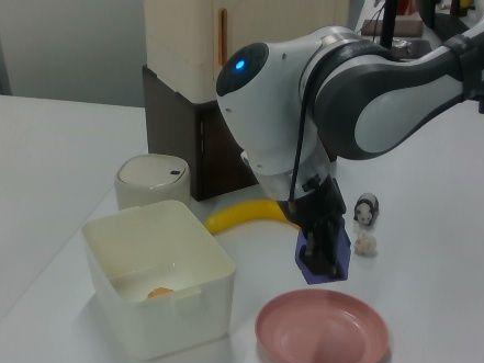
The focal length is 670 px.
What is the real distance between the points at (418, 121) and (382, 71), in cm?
6.8
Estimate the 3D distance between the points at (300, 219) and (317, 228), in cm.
2.8
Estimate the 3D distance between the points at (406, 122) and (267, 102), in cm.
14.4
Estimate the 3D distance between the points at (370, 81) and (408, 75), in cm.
3.9
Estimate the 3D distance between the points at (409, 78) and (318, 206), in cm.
21.4
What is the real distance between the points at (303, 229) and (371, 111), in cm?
23.6
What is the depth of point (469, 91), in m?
0.68
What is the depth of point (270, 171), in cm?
78.5
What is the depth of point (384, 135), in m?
0.67
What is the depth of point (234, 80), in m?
0.71
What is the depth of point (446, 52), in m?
0.66
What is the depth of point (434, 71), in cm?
65.4
